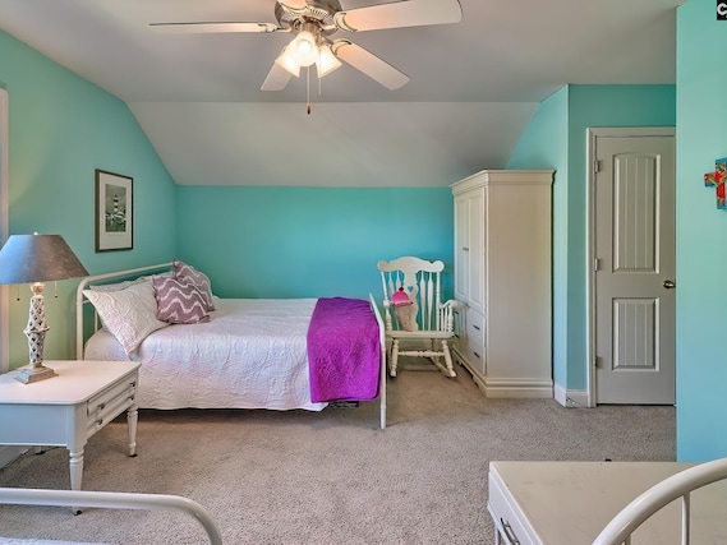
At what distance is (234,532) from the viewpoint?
176cm

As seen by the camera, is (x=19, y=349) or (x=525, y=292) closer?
(x=19, y=349)

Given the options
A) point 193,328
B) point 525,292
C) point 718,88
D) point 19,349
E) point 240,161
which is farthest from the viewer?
point 240,161

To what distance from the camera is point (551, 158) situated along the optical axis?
339 cm

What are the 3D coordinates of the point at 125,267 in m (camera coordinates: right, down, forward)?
(-1.98, -0.04, 3.41)

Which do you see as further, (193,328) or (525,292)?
(525,292)

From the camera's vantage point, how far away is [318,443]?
2563mm

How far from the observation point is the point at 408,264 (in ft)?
14.1

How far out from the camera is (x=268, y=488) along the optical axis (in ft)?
6.83

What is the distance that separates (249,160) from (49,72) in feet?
5.98

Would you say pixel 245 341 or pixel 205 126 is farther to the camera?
pixel 205 126

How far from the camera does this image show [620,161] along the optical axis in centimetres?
312

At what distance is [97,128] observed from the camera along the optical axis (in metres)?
3.02

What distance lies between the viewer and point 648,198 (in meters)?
3.12

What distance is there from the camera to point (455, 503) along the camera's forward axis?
6.53 feet

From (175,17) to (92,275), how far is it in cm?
186

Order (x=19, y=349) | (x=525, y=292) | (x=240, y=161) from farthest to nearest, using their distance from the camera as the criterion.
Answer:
(x=240, y=161), (x=525, y=292), (x=19, y=349)

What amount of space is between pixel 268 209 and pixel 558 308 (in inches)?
116

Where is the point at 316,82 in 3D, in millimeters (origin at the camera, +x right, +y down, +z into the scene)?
(-351, -1401, 3076)

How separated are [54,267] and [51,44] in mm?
1364

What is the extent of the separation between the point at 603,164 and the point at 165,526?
137 inches

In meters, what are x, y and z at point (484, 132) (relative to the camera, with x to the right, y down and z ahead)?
(1.10, -1.28, 3.86)

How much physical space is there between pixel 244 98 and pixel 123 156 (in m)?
1.12
